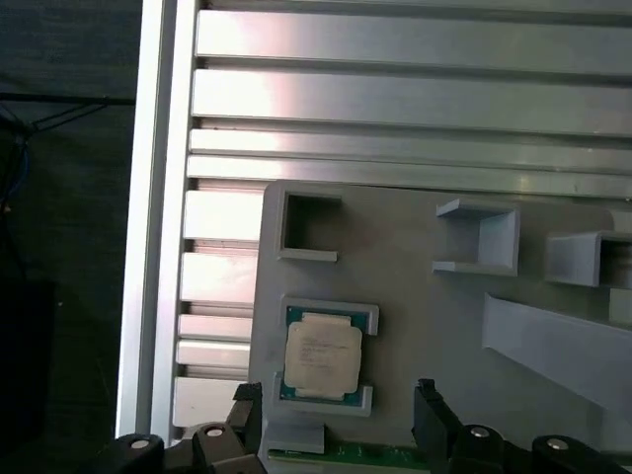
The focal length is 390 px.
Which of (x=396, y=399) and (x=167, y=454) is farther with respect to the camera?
(x=396, y=399)

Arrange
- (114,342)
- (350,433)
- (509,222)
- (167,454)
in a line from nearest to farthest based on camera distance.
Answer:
(167,454) → (509,222) → (350,433) → (114,342)

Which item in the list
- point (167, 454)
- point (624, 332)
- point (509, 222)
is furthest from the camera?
point (509, 222)

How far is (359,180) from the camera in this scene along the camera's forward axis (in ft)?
0.82

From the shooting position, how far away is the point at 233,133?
0.834 feet

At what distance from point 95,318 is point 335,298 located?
1087mm

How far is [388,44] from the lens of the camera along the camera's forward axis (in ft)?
0.83

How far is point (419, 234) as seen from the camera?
0.24m

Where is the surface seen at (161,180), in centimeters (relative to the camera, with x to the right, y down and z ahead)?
(-10.0, -4.0, 25.6)

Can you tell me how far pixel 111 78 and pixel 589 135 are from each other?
4.126 ft

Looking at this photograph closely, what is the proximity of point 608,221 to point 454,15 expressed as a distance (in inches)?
6.47

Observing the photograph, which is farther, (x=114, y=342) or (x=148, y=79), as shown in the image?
(x=114, y=342)

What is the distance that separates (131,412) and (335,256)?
0.555 ft

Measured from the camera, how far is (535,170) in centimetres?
25.0

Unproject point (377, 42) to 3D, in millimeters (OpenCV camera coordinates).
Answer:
(41, -129, 253)

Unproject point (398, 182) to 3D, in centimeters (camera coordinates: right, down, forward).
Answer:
(5.4, -3.8, 25.0)

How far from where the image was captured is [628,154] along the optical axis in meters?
0.25

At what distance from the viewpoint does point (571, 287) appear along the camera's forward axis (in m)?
0.24

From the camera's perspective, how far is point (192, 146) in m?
0.25

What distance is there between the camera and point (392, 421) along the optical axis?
238 millimetres

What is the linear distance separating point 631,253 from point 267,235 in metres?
0.20

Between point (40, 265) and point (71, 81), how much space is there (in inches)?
21.60
